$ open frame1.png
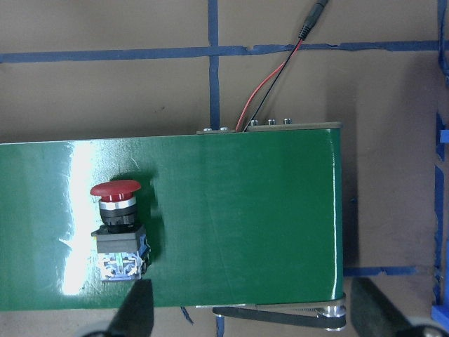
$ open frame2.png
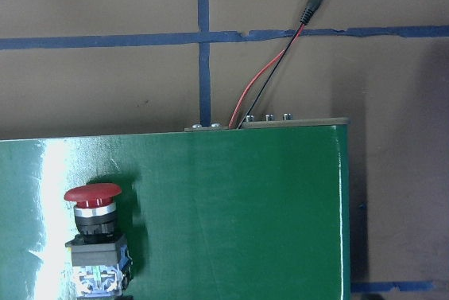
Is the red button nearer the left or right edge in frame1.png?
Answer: left
